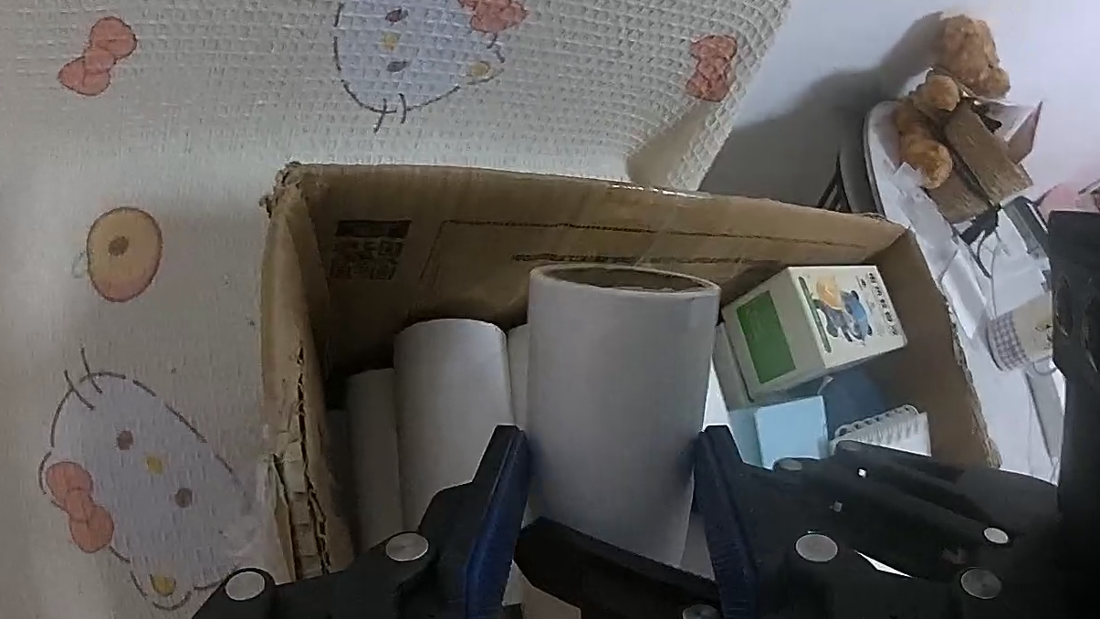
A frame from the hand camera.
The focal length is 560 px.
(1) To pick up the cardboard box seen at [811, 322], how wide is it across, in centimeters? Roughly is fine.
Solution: about 5 cm
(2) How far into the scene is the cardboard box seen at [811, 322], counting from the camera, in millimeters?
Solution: about 226 mm
